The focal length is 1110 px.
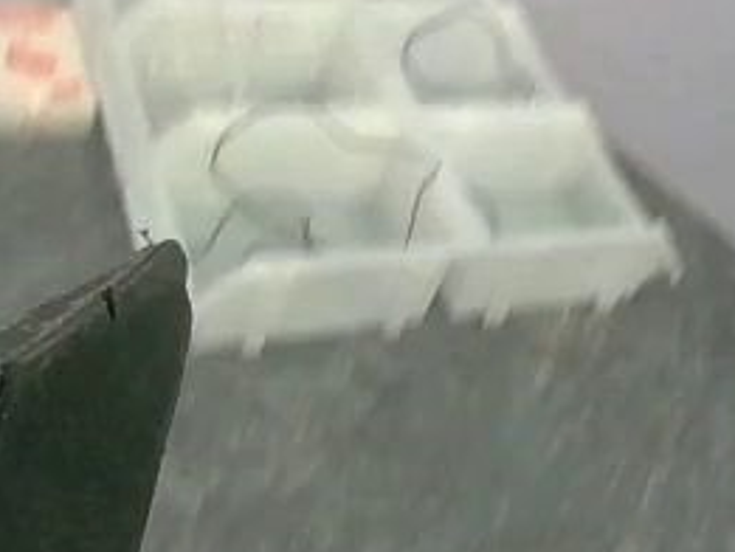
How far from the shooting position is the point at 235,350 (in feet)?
2.174

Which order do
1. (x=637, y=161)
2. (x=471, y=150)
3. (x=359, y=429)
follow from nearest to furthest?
(x=359, y=429), (x=471, y=150), (x=637, y=161)

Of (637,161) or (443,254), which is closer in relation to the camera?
(443,254)

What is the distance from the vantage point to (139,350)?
135mm

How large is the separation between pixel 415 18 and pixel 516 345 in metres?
0.262

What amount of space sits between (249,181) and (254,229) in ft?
0.103

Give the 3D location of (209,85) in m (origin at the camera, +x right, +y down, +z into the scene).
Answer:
(-0.112, -0.137, 0.802)

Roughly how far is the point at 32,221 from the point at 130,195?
0.209ft

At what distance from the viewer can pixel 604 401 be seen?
0.708 m

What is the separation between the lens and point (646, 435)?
2.289 feet

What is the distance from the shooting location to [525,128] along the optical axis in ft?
2.499

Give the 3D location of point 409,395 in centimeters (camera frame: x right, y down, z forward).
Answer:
(2.6, 7.0, 67.2)

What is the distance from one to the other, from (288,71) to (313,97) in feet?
0.088

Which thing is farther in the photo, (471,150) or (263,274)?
(471,150)

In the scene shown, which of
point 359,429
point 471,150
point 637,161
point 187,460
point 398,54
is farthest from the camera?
point 637,161

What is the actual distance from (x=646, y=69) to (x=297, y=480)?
1.589ft

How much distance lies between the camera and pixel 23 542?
106 millimetres

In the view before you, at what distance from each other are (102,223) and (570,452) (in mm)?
316

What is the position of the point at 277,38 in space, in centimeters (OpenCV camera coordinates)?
(-6.4, -17.1, 79.3)

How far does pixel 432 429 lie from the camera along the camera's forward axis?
0.660 m

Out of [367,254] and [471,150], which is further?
[471,150]

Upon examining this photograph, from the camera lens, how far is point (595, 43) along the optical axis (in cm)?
92.9

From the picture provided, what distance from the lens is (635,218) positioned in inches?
30.64
